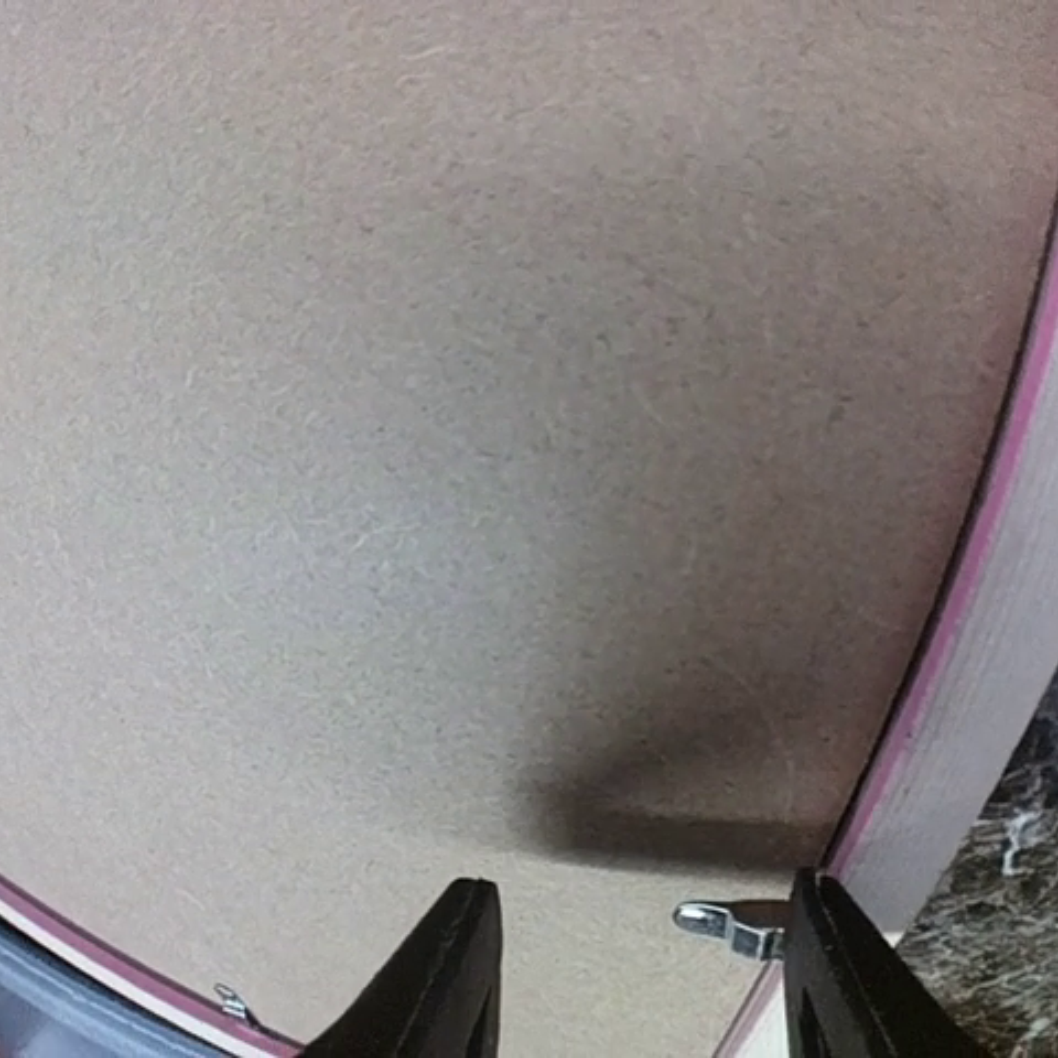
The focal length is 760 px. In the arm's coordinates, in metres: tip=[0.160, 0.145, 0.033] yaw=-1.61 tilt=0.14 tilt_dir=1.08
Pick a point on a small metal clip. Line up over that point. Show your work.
Small metal clip: at (746, 924)
Going straight down, the gripper lands at: (655, 851)
Offset right in the image ~ 0.014 m
Offset up in the image ~ -0.011 m
Image right, in the arm's axes = (cos(yaw), sin(yaw)) = (cos(-1.61), sin(-1.61)) = (-0.039, -0.999)
Image up, in the arm's axes = (-sin(yaw), cos(yaw)) = (0.999, -0.039)
Move = offset right * image right + offset up * image up = 0.014 * (-0.039, -0.999) + (-0.011) * (0.999, -0.039) = (-0.012, -0.014) m
Goal = tip + move = (0.160, 0.145) + (-0.012, -0.014) = (0.148, 0.131) m
Length of the move = sqrt((-0.012)**2 + (-0.014)**2) = 0.018 m
Already lined up (within 0.02 m)? 0.018 < 0.02, so yes
